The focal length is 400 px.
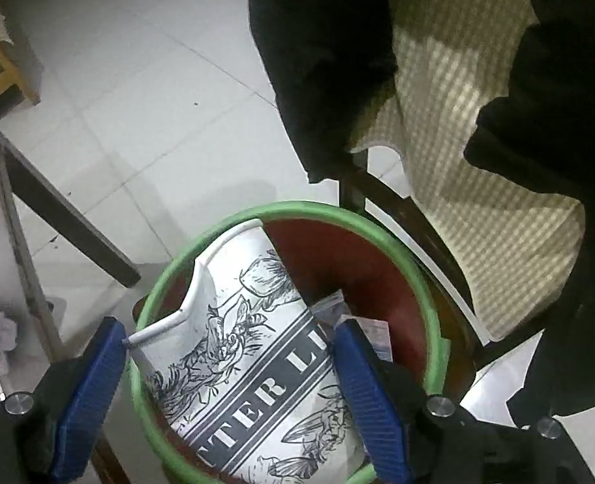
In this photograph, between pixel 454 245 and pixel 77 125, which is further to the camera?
pixel 77 125

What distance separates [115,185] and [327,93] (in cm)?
111.0

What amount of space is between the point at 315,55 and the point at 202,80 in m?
1.322

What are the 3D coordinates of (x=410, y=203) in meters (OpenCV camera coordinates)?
(0.155, -0.051, 0.530)

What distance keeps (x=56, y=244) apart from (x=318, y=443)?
137.2 cm

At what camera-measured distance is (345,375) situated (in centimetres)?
10.9

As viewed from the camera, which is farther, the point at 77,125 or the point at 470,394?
the point at 77,125

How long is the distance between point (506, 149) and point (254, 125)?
1.186m

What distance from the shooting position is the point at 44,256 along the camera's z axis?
1185 millimetres

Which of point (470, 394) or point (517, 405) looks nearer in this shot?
point (517, 405)

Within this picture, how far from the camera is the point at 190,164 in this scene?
1.281 metres

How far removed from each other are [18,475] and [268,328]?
0.082 m

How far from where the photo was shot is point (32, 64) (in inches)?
74.95

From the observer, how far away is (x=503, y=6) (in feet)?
0.780

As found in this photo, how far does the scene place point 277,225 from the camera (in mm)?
353

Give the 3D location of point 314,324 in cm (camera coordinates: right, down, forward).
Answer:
(0.6, 2.6, 12.4)

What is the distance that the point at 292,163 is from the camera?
1219 mm

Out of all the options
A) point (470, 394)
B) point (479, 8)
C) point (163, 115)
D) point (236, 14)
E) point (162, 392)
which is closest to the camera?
point (162, 392)

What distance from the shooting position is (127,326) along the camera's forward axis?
1034 mm

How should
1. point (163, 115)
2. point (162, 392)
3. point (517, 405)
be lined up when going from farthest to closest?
point (163, 115), point (517, 405), point (162, 392)

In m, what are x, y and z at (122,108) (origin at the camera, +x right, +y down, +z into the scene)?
(-0.718, -0.564, 1.500)

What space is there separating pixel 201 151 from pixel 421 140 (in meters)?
1.021

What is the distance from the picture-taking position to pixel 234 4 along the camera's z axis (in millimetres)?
1774
